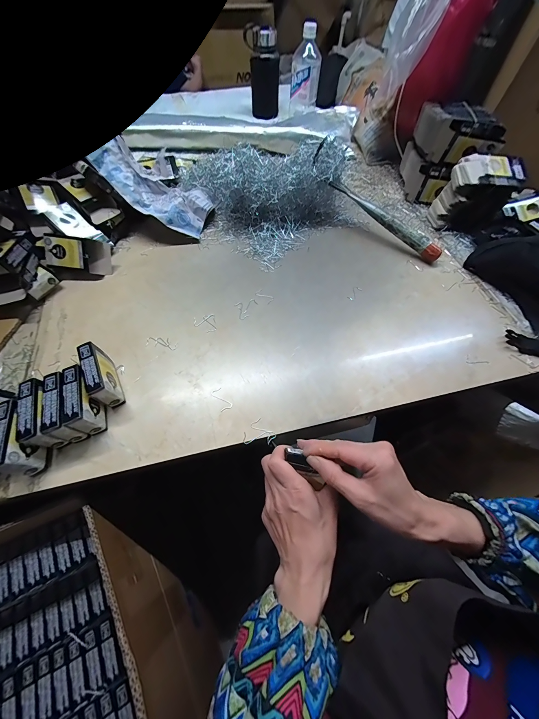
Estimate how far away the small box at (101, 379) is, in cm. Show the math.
Endpoints: (89, 341), (110, 407)
Actual span: about 9.1 cm
Apparent span = sqrt((110 - 89)^2 + (407 - 341)^2) = 69 px
Focal length: about 260 px
Distance from the camera = focal length * actual span / apparent span = 260 * 9.1 / 69 = 34.3 cm
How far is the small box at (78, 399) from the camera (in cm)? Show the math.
Endpoints: (78, 365), (78, 431)
Actual span: about 8.2 cm
Apparent span = 431 - 365 = 66 px
Distance from the camera = focal length * actual span / apparent span = 260 * 8.2 / 66 = 32.3 cm
